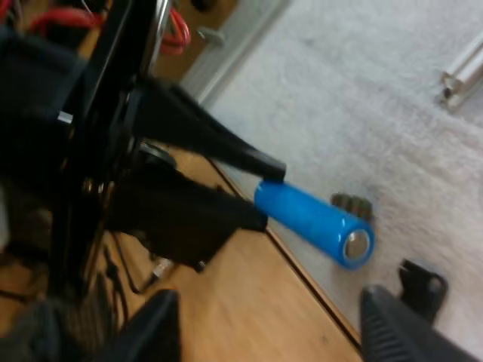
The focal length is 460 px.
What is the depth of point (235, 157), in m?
0.20
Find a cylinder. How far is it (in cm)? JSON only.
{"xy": [309, 219], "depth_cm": 18.4}
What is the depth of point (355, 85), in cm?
52.1
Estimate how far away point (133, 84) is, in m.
0.20
